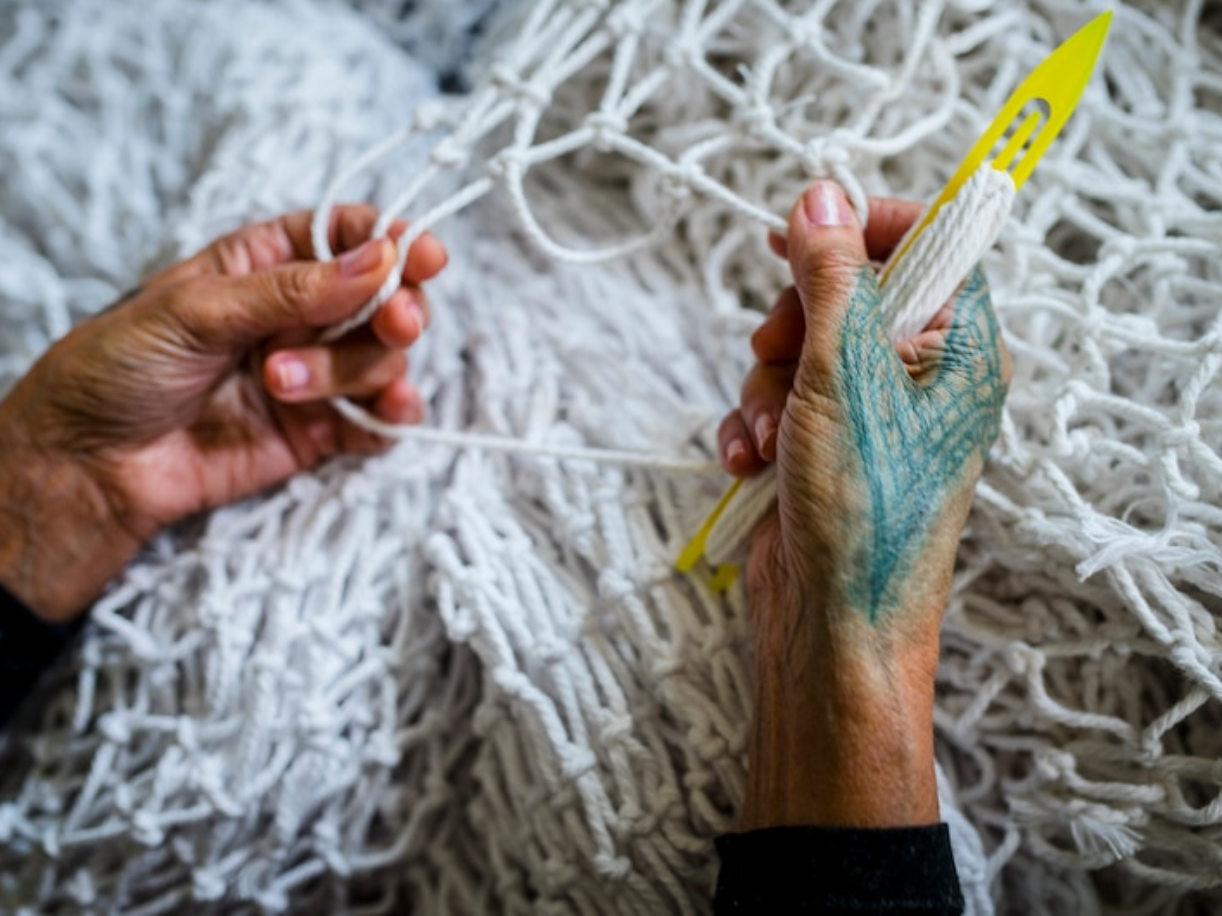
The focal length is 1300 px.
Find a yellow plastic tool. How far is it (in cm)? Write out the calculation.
Pixel: (1013, 156)
Edges: (681, 571), (1107, 11)
Apparent size = sqrt((1107 - 681)^2 + (571 - 11)^2) = 704 px
Real size ≈ 19.5 cm
Distance = focal length * real size / apparent size = 1300 * 19.5 / 704 = 36.0 cm
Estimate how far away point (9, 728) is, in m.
0.442
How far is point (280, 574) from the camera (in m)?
0.409
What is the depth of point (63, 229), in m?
0.497
